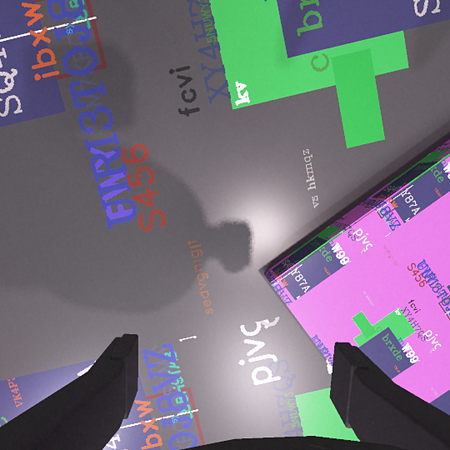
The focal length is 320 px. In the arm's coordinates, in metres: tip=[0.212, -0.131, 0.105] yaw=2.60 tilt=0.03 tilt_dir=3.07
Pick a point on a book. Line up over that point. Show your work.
Book: at (417, 267)
Going straight down, the gripper lands at: (218, 273)
Offset right in the image ≈ 0.128 m
Offset up in the image ≈ 0.015 m
Image right, in the arm's axes = (cos(yaw), sin(yaw)) = (cos(2.60), sin(2.60)) = (-0.857, 0.516)
Image up, in the arm's axes = (-sin(yaw), cos(yaw)) = (-0.516, -0.857)
Move = offset right · image right + offset up · image up = 0.128 · (-0.857, 0.516) + 0.015 · (-0.516, -0.857) = (-0.117, 0.053) m
Target = tip + move = (0.212, -0.131) + (-0.117, 0.053) = (0.095, -0.078) m
Distance to move = √((-0.117)² + 0.053²) = 0.128 m
Lined up to begin with (within 0.02 m)? 0.128 ≥ 0.02, so no
